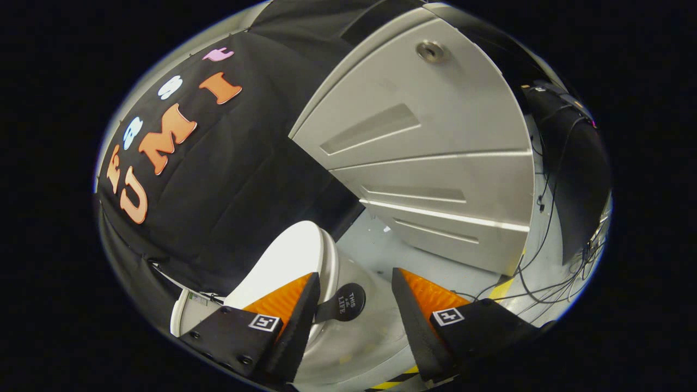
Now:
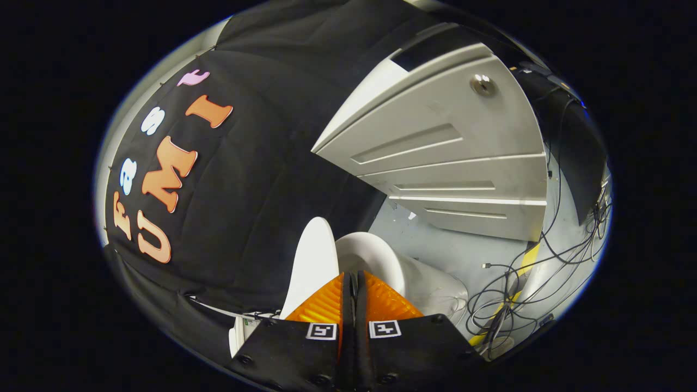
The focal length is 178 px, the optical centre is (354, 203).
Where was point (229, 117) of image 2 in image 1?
[235, 97]
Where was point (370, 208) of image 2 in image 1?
[349, 213]
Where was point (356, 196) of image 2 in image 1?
[337, 197]
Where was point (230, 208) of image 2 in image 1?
[211, 183]
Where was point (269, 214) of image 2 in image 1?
[245, 198]
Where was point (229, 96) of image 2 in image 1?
[242, 77]
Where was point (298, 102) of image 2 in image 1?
[305, 93]
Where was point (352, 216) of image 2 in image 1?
[330, 218]
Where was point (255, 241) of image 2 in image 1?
[226, 221]
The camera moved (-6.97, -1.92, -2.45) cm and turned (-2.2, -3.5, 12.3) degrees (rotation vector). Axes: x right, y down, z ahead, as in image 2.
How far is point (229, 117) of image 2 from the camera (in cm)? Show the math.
In image 1: (235, 97)
Lens distortion: too large to triangulate
Depth by eye ≈ 71.2 cm
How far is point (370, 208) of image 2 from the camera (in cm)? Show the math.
In image 1: (349, 213)
Lens distortion: small
With the camera's turn undone = (349, 213) rotated by (2.2, 3.5, -12.3) degrees = (361, 206)
Shift in x = 361 - 370 = -9 px, too small to triangulate
Depth by eye ≈ 128.9 cm
